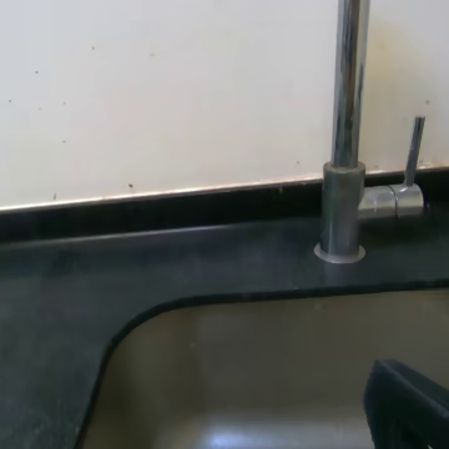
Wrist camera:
How far off are the gripper fingertips from the tap @ (342, 210)? (in mm) Answer in JSON.
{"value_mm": 326}
